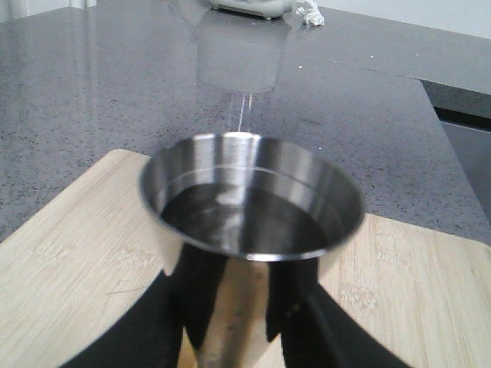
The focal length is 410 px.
<question>Relative move from jaws to the jigger at pixel (249, 242)?</question>
<answer>0.4 cm to the right, then 1.3 cm up, then 0.5 cm forward</answer>
